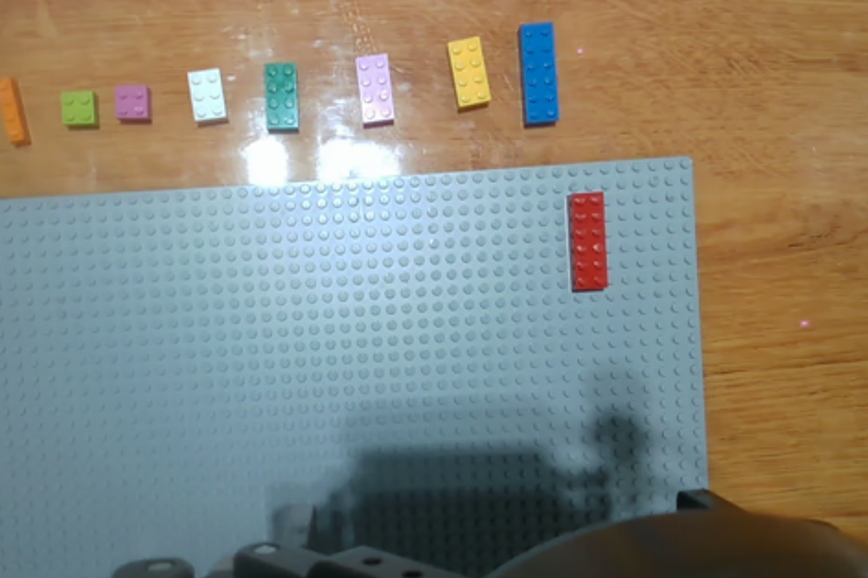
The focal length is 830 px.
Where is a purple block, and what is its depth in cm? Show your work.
Position in the image: (374, 70)
Edges: (371, 55), (379, 124)
Apparent size = √((379 − 371)² + (124 − 55)²) = 69 px
Real size ≈ 3.5 cm
Depth = focal length × real size ÷ apparent size = 830 × 3.5 ÷ 69 = 42.1 cm
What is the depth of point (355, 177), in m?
0.42
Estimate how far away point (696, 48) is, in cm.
42.3
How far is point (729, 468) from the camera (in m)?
0.43
